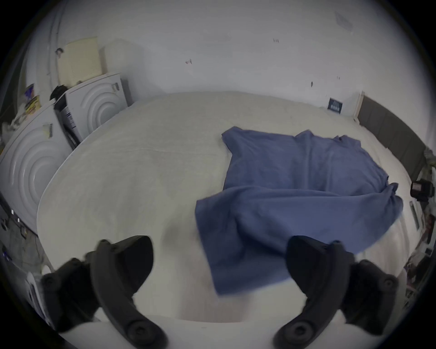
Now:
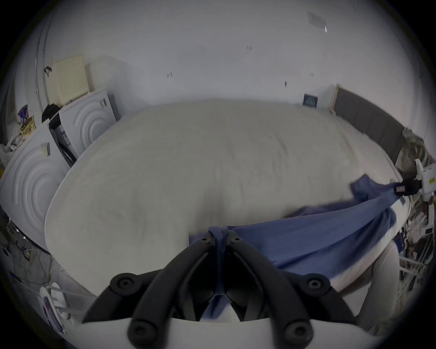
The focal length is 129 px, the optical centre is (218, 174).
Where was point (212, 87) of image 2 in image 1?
[234, 79]
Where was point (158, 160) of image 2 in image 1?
[168, 152]
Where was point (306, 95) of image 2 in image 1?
[331, 100]
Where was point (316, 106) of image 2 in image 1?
[340, 113]
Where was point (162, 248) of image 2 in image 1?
[163, 282]
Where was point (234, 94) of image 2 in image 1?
[256, 89]
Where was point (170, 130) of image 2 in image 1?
[186, 117]
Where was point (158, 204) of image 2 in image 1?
[161, 214]
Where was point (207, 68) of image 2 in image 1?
[229, 59]
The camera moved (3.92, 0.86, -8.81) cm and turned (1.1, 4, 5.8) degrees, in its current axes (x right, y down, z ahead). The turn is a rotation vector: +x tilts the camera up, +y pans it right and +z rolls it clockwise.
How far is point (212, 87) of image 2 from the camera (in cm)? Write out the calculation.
Same point in image 1: (234, 79)
Lens distortion: too large to triangulate
Depth ≈ 90.7 cm
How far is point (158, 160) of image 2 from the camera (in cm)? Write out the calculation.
Same point in image 1: (168, 152)
Lens distortion: small
Without the rotation = (168, 152) rotated by (-1.1, -4, -5.8) degrees = (156, 160)
Parallax in x = 156 − 158 = -2 px, too small to triangulate
Depth ≈ 36.2 cm
